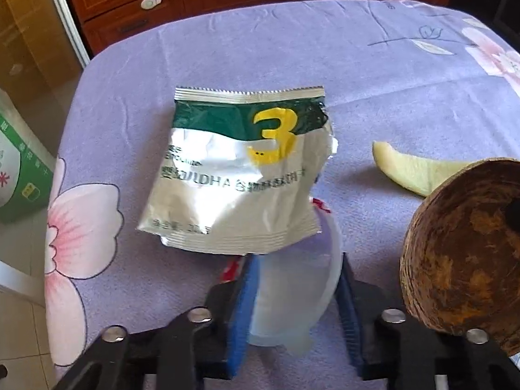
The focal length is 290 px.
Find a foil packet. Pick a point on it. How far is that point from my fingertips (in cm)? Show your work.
Where the fingertips would meet: pixel (292, 265), depth: about 13.1 cm
Foil packet: pixel (243, 160), depth: about 15.4 cm
Forward = object depth - fingertip depth = 15.4 - 13.1 = 2.3 cm
Right of the fingertips: about -2.7 cm
Down from the fingertips: about -5.1 cm
Straight-line distance = sqrt(forward^2 + right^2 + down^2) = sqrt(2.3^2 + (-2.7)^2 + (-5.1)^2) = 6.2 cm
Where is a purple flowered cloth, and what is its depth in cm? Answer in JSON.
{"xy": [416, 76], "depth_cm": 23.0}
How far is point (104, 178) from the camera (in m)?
0.16
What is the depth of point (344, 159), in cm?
17.7
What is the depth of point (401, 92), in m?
0.22
